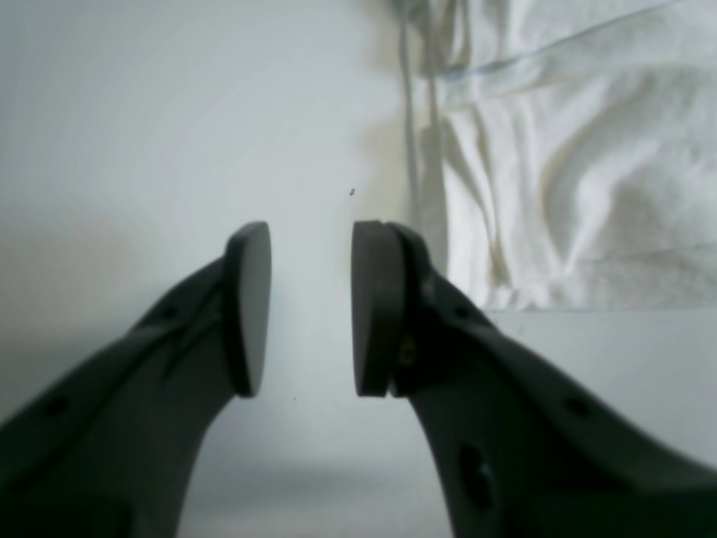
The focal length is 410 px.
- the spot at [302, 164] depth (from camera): 190 millimeters
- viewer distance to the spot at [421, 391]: 92 millimeters
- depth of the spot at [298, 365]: 188 millimeters
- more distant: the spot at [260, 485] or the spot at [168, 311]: the spot at [260, 485]
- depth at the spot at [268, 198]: 194 millimeters
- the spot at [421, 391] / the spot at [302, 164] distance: 131 millimeters
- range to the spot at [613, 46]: 160 millimeters
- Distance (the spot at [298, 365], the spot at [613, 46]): 180 millimeters
